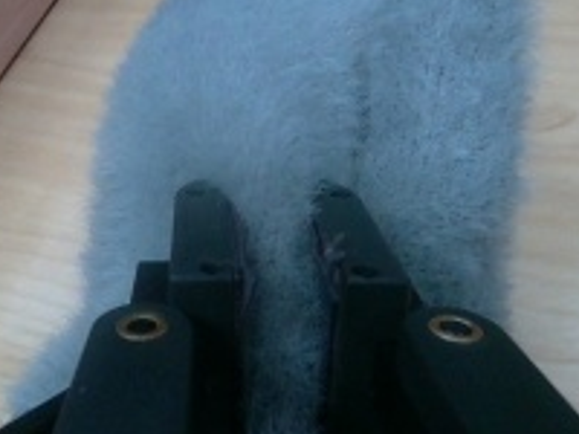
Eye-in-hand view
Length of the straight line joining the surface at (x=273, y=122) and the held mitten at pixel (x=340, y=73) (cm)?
2.0 cm
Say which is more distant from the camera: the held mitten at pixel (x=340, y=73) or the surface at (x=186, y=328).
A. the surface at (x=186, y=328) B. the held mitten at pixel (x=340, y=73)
B. the held mitten at pixel (x=340, y=73)
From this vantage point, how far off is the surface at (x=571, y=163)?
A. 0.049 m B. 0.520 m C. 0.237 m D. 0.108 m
C. 0.237 m
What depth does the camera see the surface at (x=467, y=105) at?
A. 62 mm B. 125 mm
B. 125 mm
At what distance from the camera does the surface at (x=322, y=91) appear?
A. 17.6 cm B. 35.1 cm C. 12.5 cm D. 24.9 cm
C. 12.5 cm
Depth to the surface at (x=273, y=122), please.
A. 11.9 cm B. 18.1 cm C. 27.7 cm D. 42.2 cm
A. 11.9 cm
